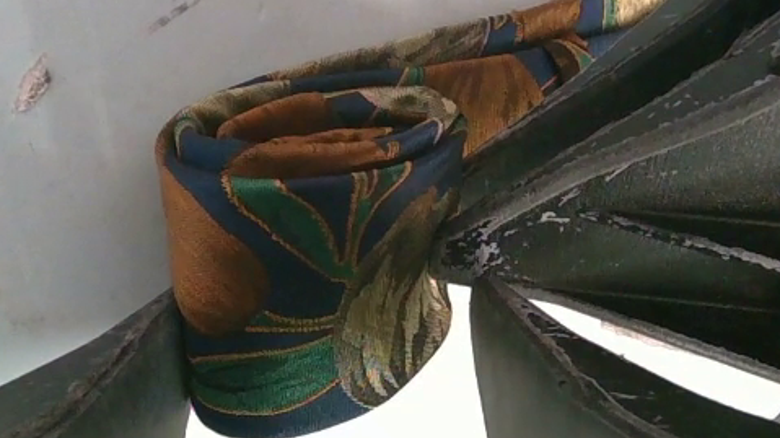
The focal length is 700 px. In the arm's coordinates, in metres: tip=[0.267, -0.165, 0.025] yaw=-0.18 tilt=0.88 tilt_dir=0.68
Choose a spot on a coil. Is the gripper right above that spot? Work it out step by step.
Coil: at (310, 256)
Going straight down, the gripper lands at: (325, 289)
Gap right in the image ≈ -0.021 m
Gap up in the image ≈ 0.019 m
Image right, in the arm's axes = (cos(yaw), sin(yaw)) = (cos(-0.18), sin(-0.18)) = (0.984, -0.179)
Image up, in the arm's axes = (-sin(yaw), cos(yaw)) = (0.179, 0.984)
Move = gap right × image right + gap up × image up = -0.021 × (0.984, -0.179) + 0.019 × (0.179, 0.984) = (-0.017, 0.022) m
Target = tip + move = (0.267, -0.165) + (-0.017, 0.022) = (0.250, -0.143) m
Distance to move = √((-0.017)² + 0.022²) = 0.028 m
Lined up (within 0.02 m)? 0.028 ≥ 0.02, so no
